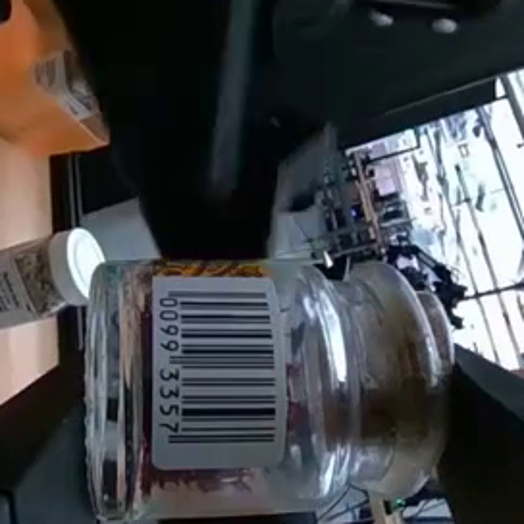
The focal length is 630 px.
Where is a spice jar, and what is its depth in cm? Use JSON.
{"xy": [266, 376], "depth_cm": 8.8}
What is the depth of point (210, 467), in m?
0.086
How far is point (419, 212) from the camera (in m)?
3.891
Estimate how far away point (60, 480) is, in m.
0.071
